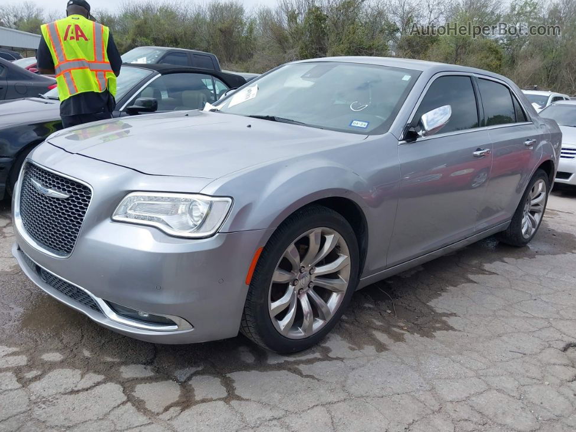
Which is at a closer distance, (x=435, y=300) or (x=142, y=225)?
(x=142, y=225)

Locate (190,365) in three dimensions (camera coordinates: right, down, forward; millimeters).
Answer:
(-500, 763, 2765)

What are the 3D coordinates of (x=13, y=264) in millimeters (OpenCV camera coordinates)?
(-1963, 345, 3856)

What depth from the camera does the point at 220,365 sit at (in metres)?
2.79

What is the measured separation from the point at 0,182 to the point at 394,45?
28.0 metres

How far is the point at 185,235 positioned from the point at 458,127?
244 centimetres

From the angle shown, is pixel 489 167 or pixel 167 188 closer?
pixel 167 188

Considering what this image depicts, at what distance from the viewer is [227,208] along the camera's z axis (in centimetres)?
241

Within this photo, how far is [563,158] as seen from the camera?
28.5 feet

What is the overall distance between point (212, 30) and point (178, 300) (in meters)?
40.5

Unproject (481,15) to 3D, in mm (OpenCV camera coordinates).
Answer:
(10898, -11330, 30974)

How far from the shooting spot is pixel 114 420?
2292 mm

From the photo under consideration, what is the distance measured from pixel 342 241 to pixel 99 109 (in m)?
2.96

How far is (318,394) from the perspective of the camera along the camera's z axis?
2.61 meters

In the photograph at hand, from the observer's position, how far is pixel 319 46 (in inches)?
1204

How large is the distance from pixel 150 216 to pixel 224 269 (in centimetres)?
41

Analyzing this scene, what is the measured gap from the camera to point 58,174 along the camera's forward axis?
2706mm

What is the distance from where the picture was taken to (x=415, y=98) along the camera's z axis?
3.60 metres

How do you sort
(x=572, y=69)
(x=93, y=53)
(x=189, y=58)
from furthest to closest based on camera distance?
1. (x=572, y=69)
2. (x=189, y=58)
3. (x=93, y=53)

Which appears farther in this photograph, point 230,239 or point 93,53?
point 93,53

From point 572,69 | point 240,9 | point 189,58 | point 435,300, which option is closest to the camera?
point 435,300

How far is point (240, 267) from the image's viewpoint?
2.45 metres

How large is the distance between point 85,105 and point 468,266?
11.9 feet
